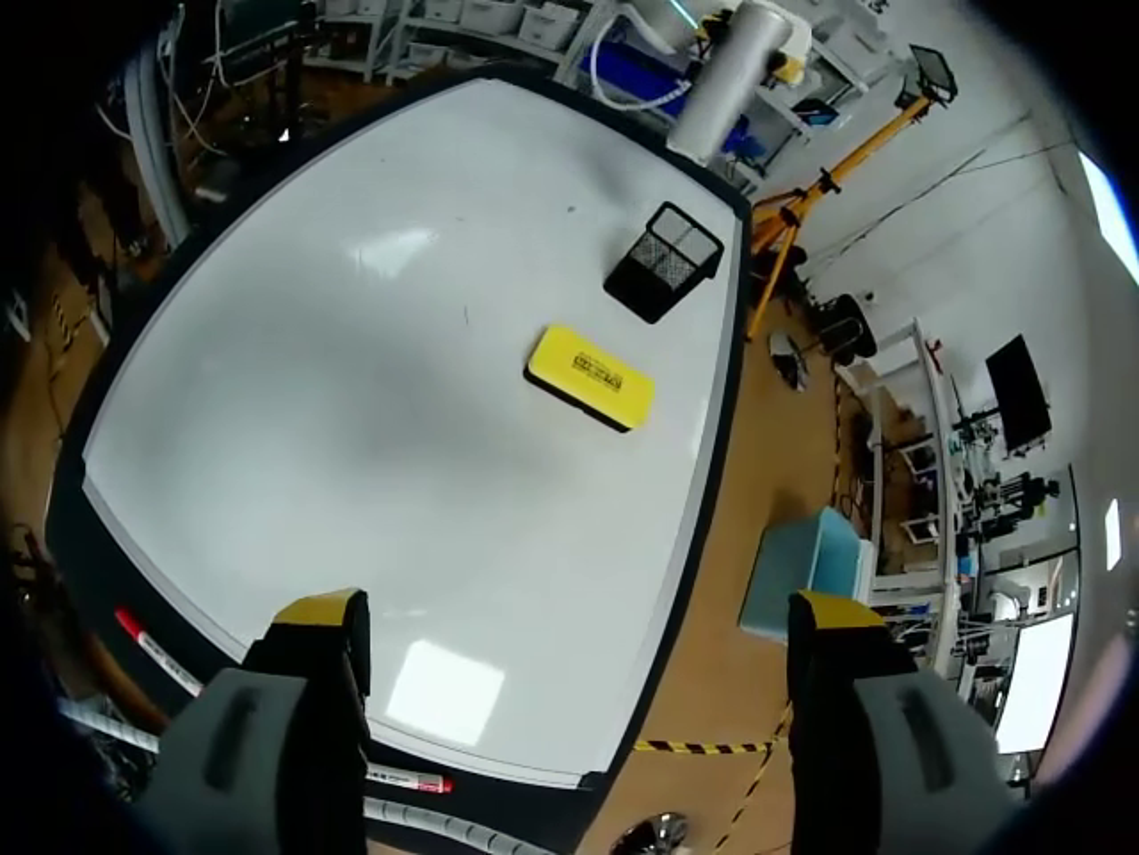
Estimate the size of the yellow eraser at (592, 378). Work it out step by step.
True span ≈ 11.0 cm
Edges: (535, 347), (648, 410)
Span in the image = √((648 - 535)² + (410 - 347)²) = 129 px
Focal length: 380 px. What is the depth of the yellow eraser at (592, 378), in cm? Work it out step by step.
Distance from the camera = focal length · true span / span in the image = 380 · 11.0 / 129 = 32.4 cm
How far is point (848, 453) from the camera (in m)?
1.91
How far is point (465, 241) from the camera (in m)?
0.33
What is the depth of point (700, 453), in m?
0.36
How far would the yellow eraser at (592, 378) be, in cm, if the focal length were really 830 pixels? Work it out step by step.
Distance from the camera = focal length · true span / span in the image = 830 · 11.0 / 129 = 70.8 cm
